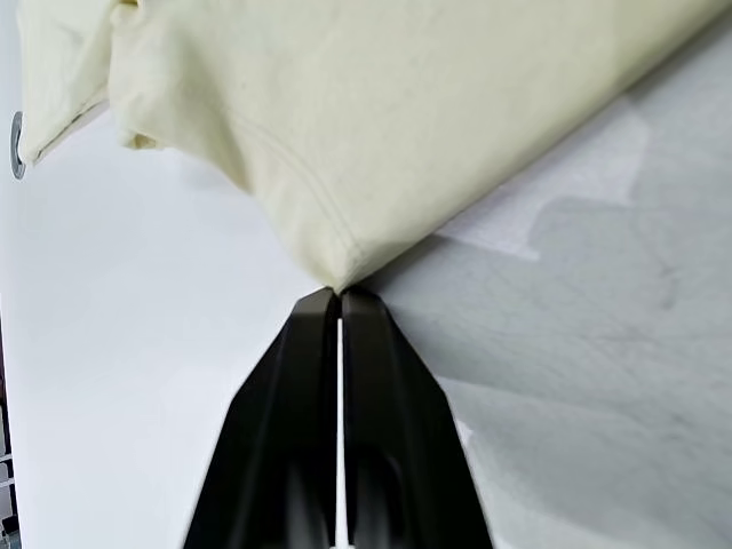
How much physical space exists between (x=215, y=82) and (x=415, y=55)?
0.207ft

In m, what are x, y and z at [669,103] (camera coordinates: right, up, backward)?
(0.059, 0.036, -0.066)

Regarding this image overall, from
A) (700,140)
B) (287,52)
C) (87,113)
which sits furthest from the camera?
(87,113)

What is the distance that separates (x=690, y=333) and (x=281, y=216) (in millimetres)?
95

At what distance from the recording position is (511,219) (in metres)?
0.076

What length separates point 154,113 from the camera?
4.19 inches

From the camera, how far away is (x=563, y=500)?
0.078m

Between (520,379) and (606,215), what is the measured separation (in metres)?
0.039

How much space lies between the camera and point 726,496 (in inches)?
2.50

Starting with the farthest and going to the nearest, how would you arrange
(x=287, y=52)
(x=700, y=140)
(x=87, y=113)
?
1. (x=87, y=113)
2. (x=287, y=52)
3. (x=700, y=140)

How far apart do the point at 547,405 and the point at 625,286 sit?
3.0 cm

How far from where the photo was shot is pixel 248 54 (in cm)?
9.4

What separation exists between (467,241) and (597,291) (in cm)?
2.8

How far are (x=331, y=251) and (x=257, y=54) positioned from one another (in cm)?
5.6

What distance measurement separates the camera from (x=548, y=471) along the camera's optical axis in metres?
0.079

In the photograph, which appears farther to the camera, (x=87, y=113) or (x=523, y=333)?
(x=87, y=113)

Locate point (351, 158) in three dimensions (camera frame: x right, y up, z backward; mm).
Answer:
(-3, 31, -82)

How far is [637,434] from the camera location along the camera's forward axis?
0.232 feet

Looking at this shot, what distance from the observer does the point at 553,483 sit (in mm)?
79

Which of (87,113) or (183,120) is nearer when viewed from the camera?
(183,120)

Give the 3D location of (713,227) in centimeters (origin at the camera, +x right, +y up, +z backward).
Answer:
(6.4, 1.1, -6.3)

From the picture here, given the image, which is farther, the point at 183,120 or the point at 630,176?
the point at 183,120

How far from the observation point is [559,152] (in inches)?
2.73
